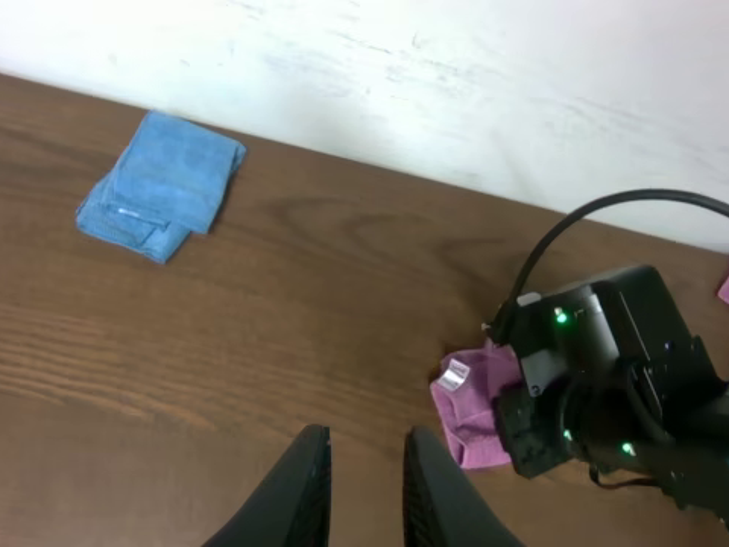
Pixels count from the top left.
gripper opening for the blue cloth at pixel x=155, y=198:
110 mm
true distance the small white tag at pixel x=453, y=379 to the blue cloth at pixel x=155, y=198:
354 mm
